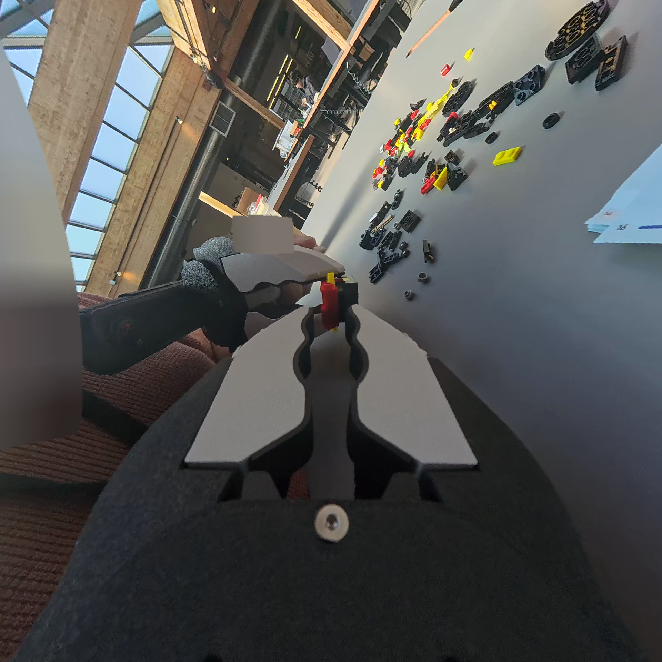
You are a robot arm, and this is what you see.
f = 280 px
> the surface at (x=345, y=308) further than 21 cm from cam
no
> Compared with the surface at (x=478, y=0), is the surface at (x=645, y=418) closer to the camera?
yes
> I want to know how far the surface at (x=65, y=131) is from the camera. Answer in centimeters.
312.3 cm
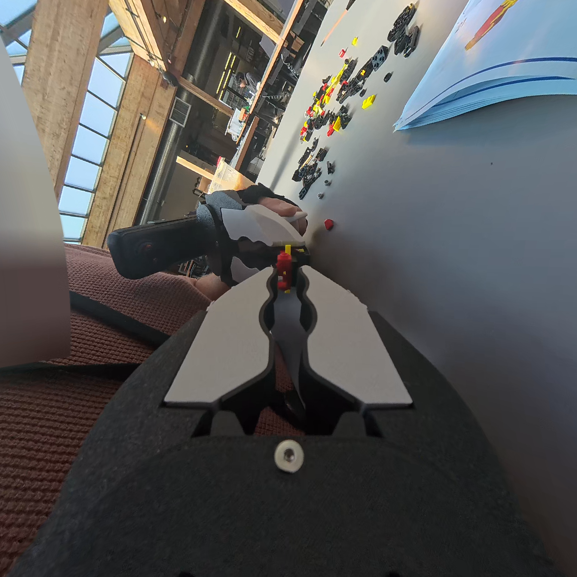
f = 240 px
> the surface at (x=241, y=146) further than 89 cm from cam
yes
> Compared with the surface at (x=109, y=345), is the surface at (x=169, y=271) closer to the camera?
no
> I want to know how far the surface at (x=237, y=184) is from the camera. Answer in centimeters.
52.4 cm
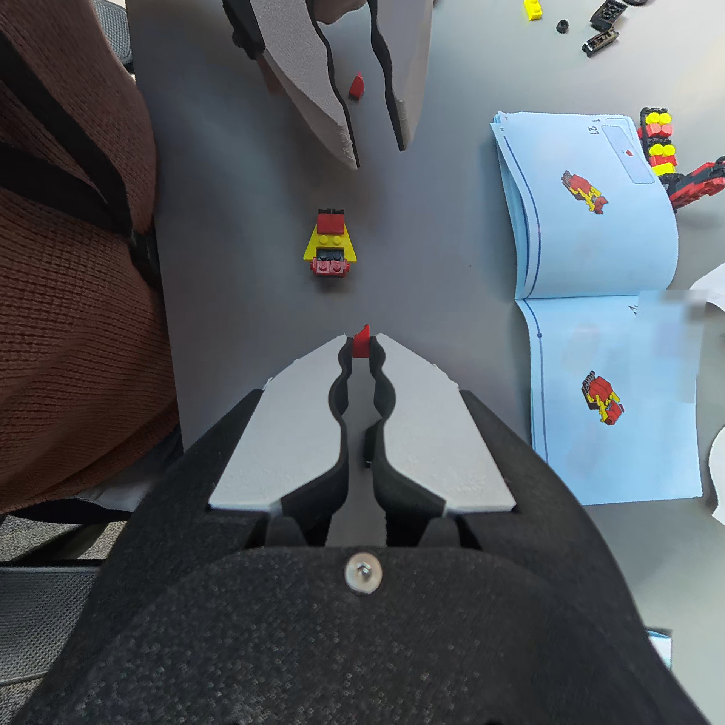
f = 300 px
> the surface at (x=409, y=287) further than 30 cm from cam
no
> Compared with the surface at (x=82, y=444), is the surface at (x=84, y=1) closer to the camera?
yes
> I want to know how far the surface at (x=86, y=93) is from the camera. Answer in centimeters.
14.1 cm
